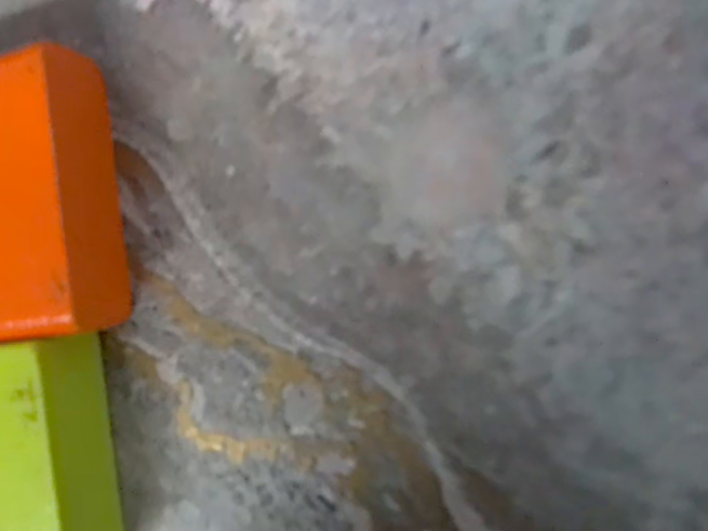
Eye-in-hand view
Give the depth of the spot at pixel x=298, y=281 relative to the camera. (Unit: cm) A rough figure will do. -> About 8cm
How far back from the lens is the spot at pixel x=267, y=240 in cm? A rough figure will do. -> About 8cm
how far away is the spot at pixel x=18, y=481 from the spot at pixel x=681, y=163
(Unit: cm) A rough figure will do. -> About 7cm
Depth to the spot at pixel x=209, y=150, please. (Unit: cm) A rough figure will do. -> About 8cm
Say the depth of the spot at pixel x=107, y=195. (Unit: cm) A rough figure will do. -> About 8cm
In the actual world, the spot at pixel x=321, y=96 is how far from the spot at pixel x=298, y=281 in cm? A rough figure will do. -> About 2cm
Estimate the camera's range to the spot at pixel x=18, y=481. (Unit: cm) A rough figure will do. -> About 7cm
